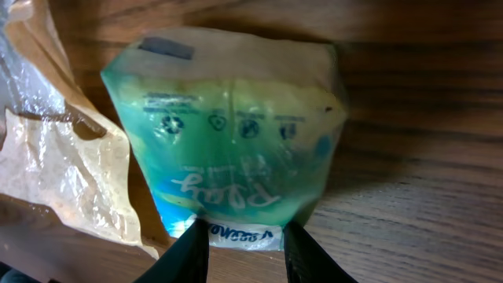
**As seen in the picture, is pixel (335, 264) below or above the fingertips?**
below

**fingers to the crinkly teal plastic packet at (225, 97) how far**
5.7 cm

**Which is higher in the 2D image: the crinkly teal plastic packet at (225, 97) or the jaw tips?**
the crinkly teal plastic packet at (225, 97)

